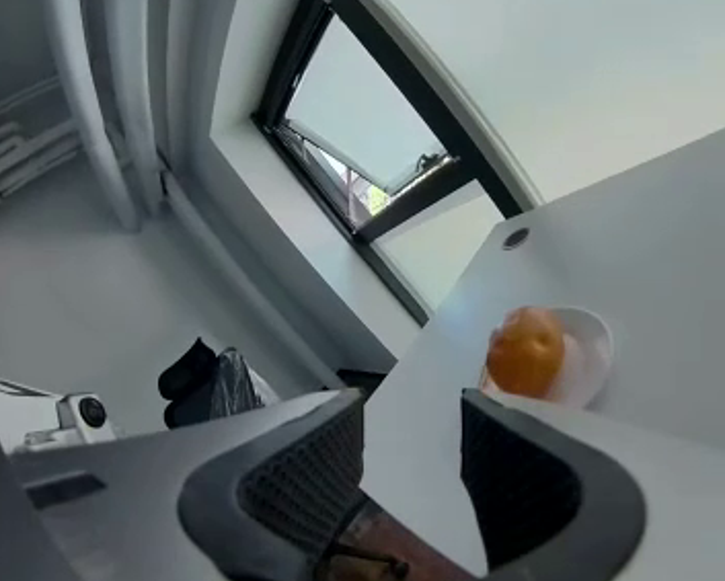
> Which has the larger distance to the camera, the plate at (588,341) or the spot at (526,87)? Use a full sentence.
Between the plate at (588,341) and the spot at (526,87), the more distant from the lens is the spot at (526,87).
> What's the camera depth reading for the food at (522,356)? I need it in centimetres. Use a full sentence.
The z-distance from the camera to the food at (522,356) is 24 cm.
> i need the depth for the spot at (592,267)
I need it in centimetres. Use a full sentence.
The depth at the spot at (592,267) is 32 cm.
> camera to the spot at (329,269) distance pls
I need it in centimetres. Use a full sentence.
The spot at (329,269) appears at a camera distance of 159 cm.
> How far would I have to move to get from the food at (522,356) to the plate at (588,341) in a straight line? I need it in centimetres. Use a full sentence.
The distance separating the food at (522,356) and the plate at (588,341) is roughly 8 cm.
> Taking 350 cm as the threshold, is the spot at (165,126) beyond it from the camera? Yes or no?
No.
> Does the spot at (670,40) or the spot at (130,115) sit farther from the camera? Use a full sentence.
Of the spot at (670,40) and the spot at (130,115), the one sitting further away is the spot at (130,115).
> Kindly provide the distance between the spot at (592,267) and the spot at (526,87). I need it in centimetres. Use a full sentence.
Measured point to point, the spot at (592,267) and the spot at (526,87) are 68 cm apart.
